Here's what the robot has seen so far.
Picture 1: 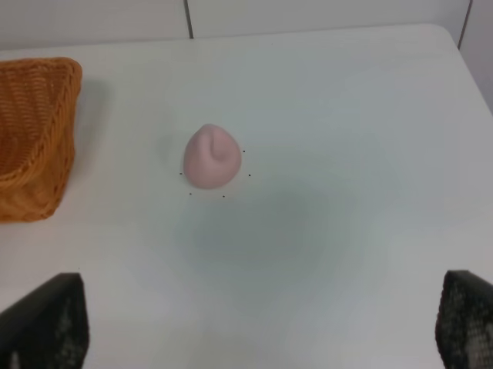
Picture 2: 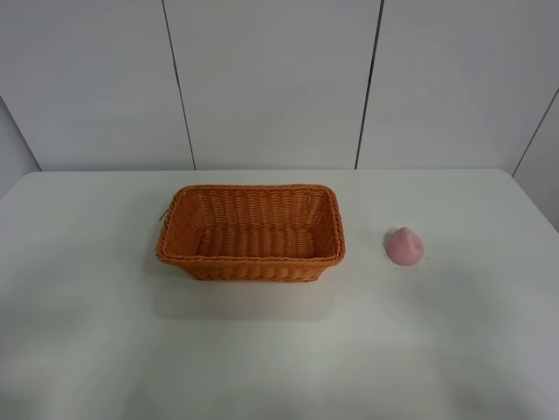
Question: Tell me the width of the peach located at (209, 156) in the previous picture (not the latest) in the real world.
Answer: 2.6 inches

